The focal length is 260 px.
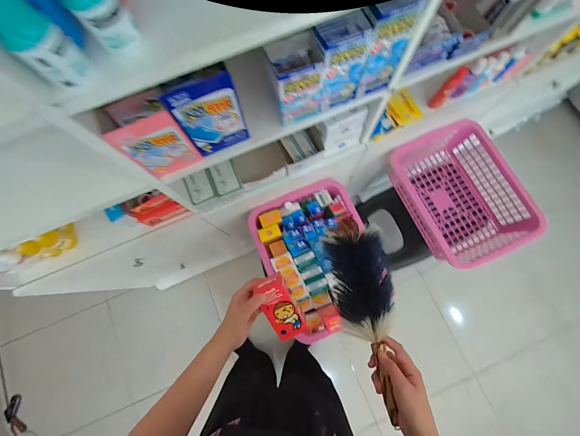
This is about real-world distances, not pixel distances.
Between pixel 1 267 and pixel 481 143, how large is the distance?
134.7 cm

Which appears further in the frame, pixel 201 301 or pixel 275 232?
pixel 201 301

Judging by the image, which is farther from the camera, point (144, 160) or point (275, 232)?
point (275, 232)

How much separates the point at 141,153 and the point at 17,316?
1.554 meters

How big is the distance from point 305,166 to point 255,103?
0.842ft

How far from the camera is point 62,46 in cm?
24.5

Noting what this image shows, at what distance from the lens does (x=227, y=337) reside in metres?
0.418

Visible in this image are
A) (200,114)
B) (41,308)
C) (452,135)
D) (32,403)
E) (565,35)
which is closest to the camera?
(200,114)

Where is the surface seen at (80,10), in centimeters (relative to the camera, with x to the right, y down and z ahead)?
(-19.0, -18.8, 23.7)

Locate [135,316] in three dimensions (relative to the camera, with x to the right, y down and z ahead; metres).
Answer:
(-0.773, 0.492, 1.308)

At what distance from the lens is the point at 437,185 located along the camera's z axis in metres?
0.920

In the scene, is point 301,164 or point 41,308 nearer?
point 301,164

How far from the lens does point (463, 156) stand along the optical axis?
902mm

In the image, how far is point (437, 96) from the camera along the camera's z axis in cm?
69.6

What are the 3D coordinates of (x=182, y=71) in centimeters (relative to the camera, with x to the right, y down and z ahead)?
(-12.8, -17.5, 31.1)

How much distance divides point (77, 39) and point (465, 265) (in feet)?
3.025

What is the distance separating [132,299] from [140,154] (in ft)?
3.769

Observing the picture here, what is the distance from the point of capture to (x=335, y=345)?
1.124m

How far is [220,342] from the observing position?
0.414m

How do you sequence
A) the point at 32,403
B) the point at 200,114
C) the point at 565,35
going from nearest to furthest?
the point at 200,114 < the point at 565,35 < the point at 32,403

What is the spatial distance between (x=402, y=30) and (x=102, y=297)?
158.1 centimetres

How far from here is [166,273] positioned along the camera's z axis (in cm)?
110.6

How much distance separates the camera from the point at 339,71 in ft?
1.381
